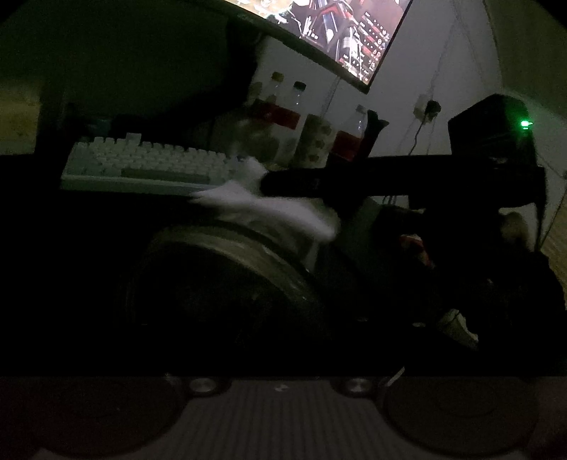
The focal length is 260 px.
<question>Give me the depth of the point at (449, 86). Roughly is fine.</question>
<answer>About 0.97 meters</answer>
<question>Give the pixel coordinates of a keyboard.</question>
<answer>(148, 166)</answer>
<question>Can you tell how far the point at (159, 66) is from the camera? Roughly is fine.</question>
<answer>About 0.42 meters</answer>
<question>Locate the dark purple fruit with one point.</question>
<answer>Dark purple fruit not found</answer>
